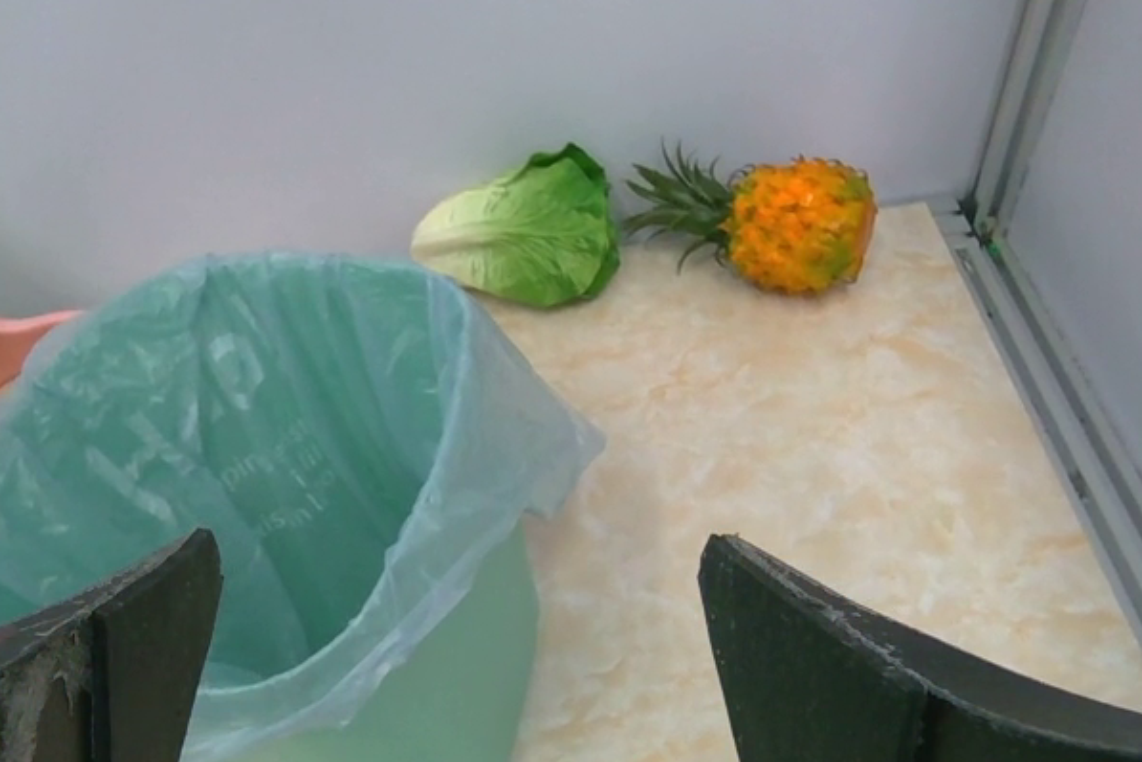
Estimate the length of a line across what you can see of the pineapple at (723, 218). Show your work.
True span ≈ 17.9 cm
Edge pixels: (643, 211), (871, 232)
Span in the image = √((871 - 643)² + (232 - 211)²) = 229 px
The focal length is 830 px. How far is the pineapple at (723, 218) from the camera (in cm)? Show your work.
Distance = focal length × true span / span in the image = 830 × 17.9 / 229 = 64.9 cm
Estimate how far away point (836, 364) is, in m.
0.612
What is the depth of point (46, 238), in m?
0.792
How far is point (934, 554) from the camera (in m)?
0.506
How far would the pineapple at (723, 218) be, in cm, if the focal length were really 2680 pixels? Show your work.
Distance = focal length × true span / span in the image = 2680 × 17.9 / 229 = 209.5 cm
